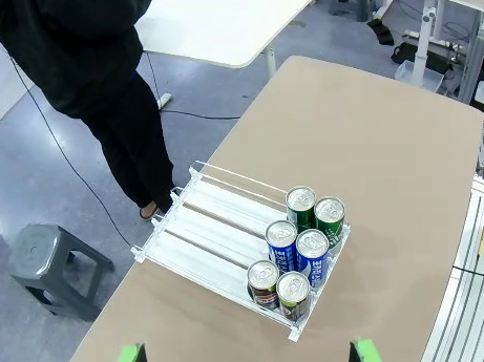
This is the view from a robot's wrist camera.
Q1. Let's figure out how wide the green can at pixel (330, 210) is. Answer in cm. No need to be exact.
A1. 4 cm

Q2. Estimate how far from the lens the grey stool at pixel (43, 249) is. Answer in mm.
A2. 1420 mm

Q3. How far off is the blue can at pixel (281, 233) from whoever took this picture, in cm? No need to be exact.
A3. 60 cm

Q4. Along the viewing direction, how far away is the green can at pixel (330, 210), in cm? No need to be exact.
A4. 61 cm

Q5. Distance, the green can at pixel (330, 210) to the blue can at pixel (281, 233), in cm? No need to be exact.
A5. 9 cm

